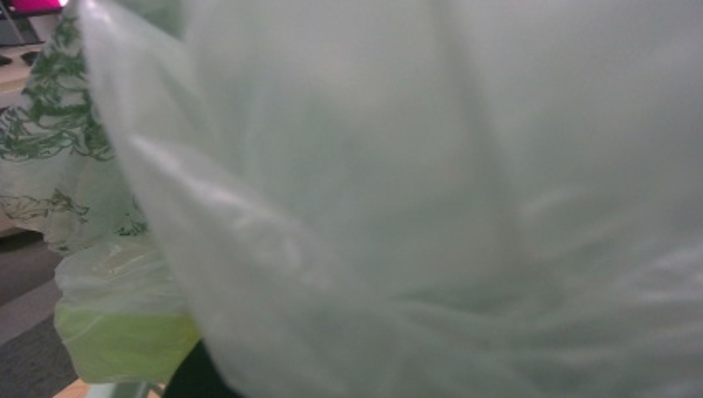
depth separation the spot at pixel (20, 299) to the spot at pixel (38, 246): 0.7 feet
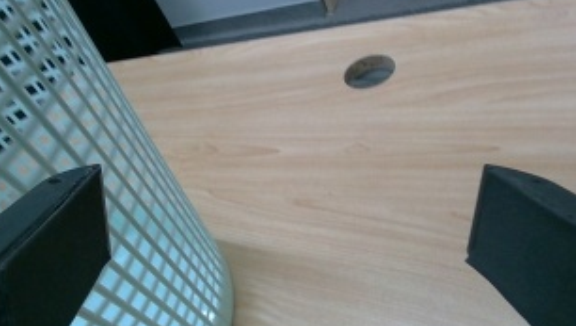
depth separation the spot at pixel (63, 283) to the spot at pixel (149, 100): 1.5 feet
